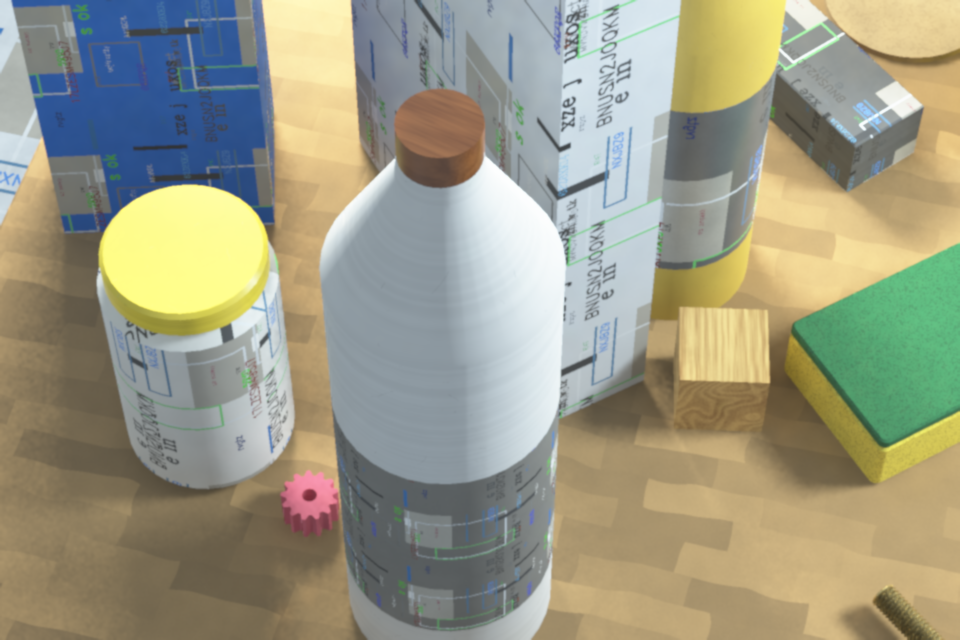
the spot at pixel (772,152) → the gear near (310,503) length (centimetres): 30.4
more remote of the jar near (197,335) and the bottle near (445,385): jar
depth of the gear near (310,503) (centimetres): 106.1
